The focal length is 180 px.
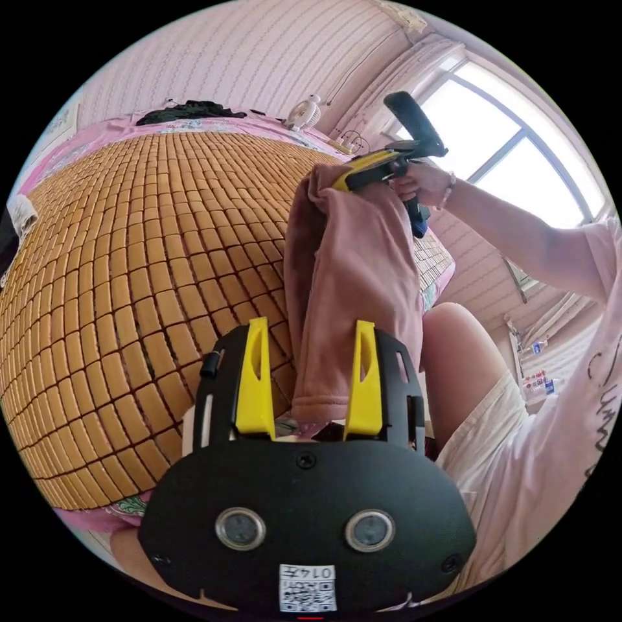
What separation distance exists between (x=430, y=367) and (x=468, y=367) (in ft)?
0.34

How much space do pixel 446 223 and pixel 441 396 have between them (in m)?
2.02

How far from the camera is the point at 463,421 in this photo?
0.26 meters

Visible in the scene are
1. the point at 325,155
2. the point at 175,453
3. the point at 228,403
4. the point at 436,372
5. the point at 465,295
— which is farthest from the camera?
the point at 465,295

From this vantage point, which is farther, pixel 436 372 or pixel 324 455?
pixel 436 372

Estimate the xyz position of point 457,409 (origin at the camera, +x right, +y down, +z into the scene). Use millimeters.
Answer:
(304, 195, 284)

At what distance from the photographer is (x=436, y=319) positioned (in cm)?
44.4

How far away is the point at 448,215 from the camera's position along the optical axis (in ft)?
4.77

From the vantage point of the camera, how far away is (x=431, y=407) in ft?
1.18

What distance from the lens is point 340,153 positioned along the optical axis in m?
1.12

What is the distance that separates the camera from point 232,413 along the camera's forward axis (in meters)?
0.06

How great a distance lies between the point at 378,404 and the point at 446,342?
1.454 ft

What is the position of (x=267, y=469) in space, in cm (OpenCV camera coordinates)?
(-1.4, 4.5, 4.3)

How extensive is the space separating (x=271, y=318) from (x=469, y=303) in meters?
2.32

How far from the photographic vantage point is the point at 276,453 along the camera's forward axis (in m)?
0.05

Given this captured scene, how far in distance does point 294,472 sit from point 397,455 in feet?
0.11

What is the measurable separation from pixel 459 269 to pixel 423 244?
52.30 inches

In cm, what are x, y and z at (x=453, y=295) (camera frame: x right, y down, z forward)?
(163.7, -25.3, 174.5)

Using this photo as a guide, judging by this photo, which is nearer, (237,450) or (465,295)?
(237,450)

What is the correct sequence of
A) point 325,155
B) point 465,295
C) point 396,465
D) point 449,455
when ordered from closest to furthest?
point 396,465
point 449,455
point 325,155
point 465,295

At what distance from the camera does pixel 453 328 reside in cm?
39.1

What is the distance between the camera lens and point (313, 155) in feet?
2.38

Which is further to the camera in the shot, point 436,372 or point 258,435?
point 436,372
